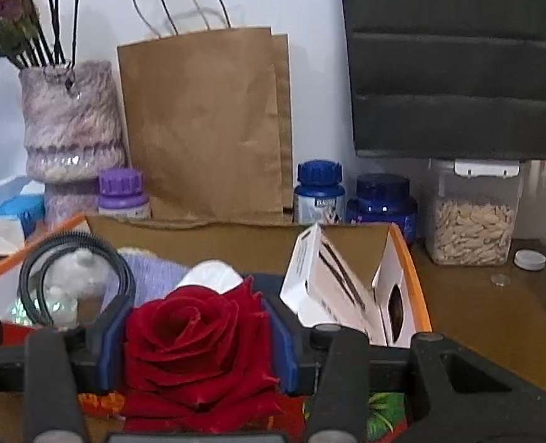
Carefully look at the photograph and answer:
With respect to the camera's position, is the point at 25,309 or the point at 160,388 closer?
the point at 160,388

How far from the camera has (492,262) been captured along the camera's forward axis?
0.492 m

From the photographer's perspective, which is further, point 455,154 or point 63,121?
point 63,121

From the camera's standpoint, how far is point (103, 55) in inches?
23.08

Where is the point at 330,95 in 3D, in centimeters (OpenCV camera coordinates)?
(7.4, -15.5, 56.5)

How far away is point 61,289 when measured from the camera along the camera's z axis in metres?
0.327

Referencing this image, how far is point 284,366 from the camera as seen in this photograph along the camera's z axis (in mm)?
101

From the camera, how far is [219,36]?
493 mm

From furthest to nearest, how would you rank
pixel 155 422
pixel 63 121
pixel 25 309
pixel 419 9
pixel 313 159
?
pixel 313 159 > pixel 63 121 > pixel 419 9 > pixel 25 309 > pixel 155 422

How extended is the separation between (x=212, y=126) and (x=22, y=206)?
0.276 meters

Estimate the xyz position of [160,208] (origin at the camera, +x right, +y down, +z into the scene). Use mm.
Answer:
(-140, -16, 571)

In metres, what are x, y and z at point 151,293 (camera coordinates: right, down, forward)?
(-0.091, 0.056, 0.343)

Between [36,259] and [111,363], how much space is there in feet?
0.856

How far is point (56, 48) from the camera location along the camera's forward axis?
468 mm

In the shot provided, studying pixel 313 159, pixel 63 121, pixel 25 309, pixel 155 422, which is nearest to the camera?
pixel 155 422

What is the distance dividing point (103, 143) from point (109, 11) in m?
0.197

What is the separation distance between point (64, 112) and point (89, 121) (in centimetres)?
3.3

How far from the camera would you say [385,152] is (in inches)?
18.13

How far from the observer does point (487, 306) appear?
0.412 metres

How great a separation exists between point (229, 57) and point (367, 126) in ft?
0.566

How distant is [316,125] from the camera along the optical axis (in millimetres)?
579

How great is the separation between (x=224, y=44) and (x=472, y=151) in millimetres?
293

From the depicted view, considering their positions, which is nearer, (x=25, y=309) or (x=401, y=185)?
(x=25, y=309)
